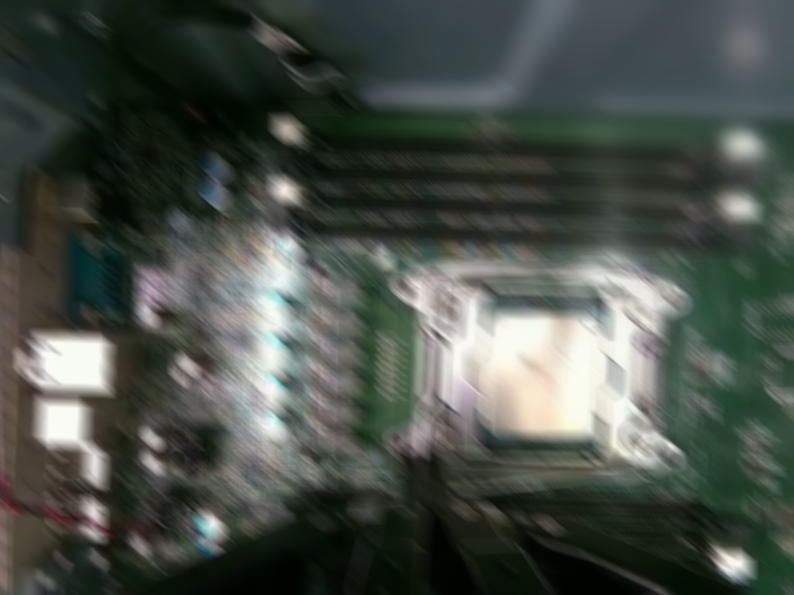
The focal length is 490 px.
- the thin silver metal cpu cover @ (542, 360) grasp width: 4.1 cm
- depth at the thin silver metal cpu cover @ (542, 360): 16.6 cm
